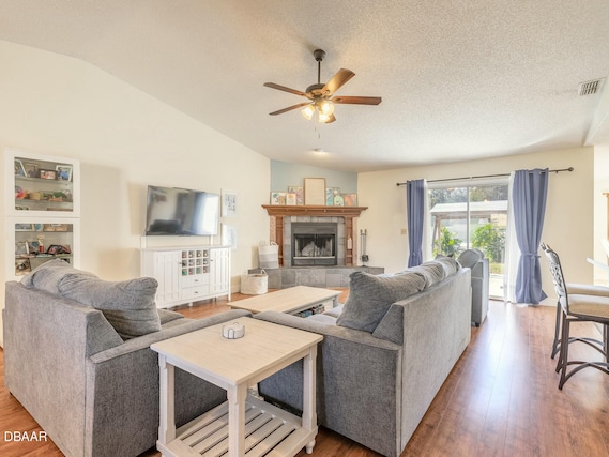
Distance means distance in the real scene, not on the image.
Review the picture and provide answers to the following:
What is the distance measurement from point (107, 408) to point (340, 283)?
16.0 feet

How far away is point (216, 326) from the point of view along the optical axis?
172 cm

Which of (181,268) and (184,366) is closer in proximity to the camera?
(184,366)

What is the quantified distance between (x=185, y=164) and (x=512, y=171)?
16.9 ft

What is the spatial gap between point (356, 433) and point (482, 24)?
2.78 meters

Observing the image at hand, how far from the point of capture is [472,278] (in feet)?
11.8

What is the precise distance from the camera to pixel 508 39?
2283 mm

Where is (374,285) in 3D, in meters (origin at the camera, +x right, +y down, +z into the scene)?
(0.37, 0.31, 1.63)

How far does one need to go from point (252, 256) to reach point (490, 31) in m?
4.64

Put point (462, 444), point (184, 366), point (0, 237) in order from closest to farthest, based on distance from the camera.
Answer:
point (184, 366)
point (462, 444)
point (0, 237)

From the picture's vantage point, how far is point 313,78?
3.12 metres

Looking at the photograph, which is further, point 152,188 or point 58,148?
point 152,188

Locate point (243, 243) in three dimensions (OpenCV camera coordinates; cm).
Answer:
(-112, 27, 552)

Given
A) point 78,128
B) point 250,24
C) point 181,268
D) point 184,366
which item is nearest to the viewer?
point 184,366

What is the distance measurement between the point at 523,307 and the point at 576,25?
3792 millimetres

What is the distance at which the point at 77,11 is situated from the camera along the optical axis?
2.70m

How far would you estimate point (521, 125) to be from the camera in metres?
3.72

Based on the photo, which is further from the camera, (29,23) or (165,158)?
(165,158)

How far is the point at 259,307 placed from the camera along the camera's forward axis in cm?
274

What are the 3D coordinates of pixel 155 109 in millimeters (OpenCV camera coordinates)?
(-2078, -1658, 4222)

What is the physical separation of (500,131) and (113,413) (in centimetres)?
470

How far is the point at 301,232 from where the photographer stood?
20.6ft

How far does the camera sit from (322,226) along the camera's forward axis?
636 centimetres
